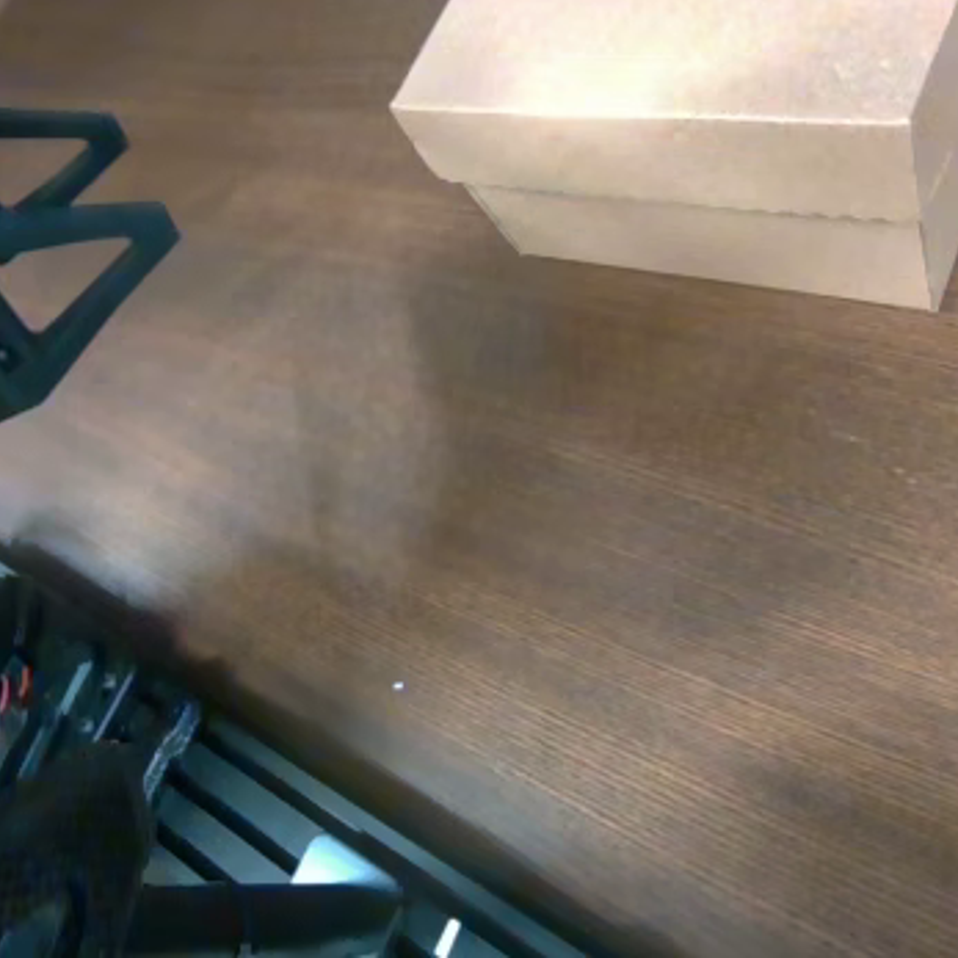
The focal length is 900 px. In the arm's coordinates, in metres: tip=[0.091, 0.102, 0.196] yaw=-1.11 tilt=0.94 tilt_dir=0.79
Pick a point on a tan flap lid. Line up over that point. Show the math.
Tan flap lid: at (735, 86)
Where the gripper would land: (863, 846)
Offset right in the image ≈ 0.004 m
Offset up in the image ≈ 0.208 m
Image right, in the arm's axes = (cos(yaw), sin(yaw)) = (cos(-1.11), sin(-1.11)) = (0.445, -0.896)
Image up, in the arm's axes = (-sin(yaw), cos(yaw)) = (0.896, 0.445)
Move = offset right · image right + offset up · image up = 0.004 · (0.445, -0.896) + 0.208 · (0.896, 0.445) = (0.188, 0.089) m
Goal = tip + move = (0.091, 0.102) + (0.188, 0.089) = (0.279, 0.191) m
Length of the move = √(0.188² + 0.089²) = 0.208 m
Lined up already (within 0.02 m)? 0.208 ≥ 0.02, so no
